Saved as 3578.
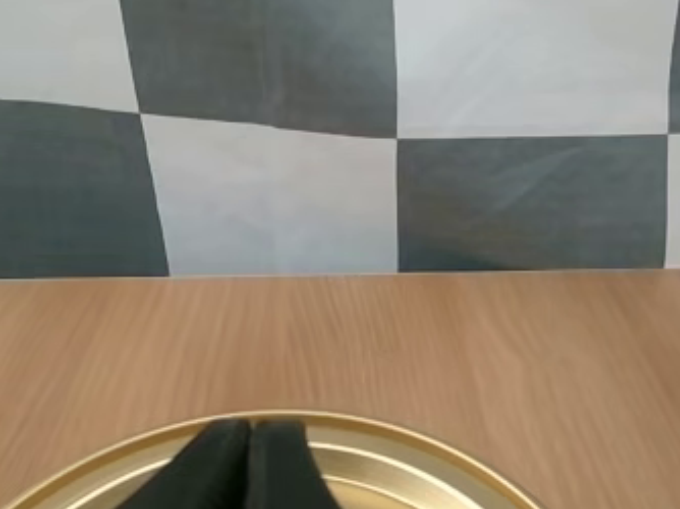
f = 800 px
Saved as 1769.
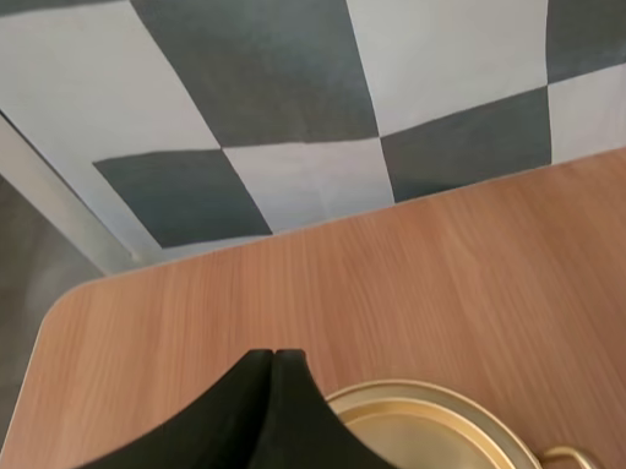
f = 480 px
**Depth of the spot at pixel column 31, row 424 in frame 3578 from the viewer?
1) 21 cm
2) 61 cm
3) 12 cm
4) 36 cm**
4

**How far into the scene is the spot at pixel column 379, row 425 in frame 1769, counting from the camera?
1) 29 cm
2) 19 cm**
1

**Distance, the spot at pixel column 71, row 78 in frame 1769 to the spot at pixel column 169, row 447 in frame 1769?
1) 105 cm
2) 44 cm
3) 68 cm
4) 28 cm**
2

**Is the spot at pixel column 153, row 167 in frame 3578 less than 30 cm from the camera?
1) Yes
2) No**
2

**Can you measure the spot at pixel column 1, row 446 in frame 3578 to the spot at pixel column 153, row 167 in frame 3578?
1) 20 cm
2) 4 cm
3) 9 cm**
1

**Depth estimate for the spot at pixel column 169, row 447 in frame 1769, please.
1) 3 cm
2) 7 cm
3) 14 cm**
2

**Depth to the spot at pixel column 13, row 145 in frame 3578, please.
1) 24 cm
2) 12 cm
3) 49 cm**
3

